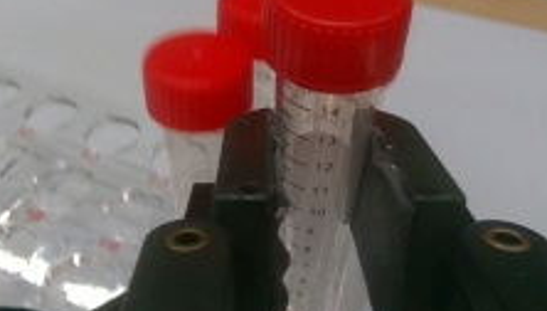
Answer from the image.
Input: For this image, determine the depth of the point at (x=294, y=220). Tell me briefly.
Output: 8.7 centimetres, roughly.
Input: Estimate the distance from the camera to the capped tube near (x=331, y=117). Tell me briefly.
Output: About 7.2 centimetres.
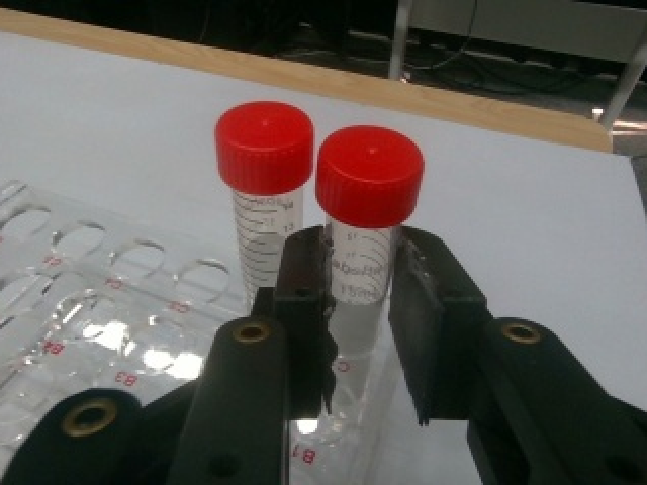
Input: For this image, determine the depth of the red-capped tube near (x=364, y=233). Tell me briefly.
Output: 7.8 centimetres, roughly.
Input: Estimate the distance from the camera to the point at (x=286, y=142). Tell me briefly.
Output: About 7.6 centimetres.
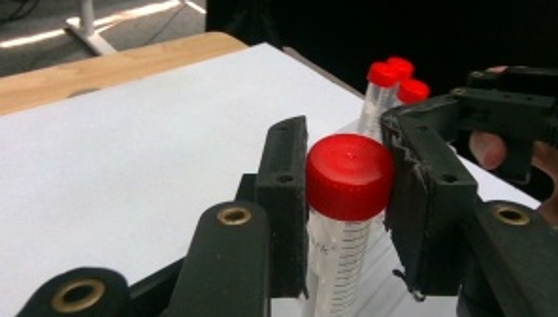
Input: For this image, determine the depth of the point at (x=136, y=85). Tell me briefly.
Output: 45.4 centimetres, roughly.
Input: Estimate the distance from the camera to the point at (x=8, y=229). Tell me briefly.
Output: About 29.5 centimetres.
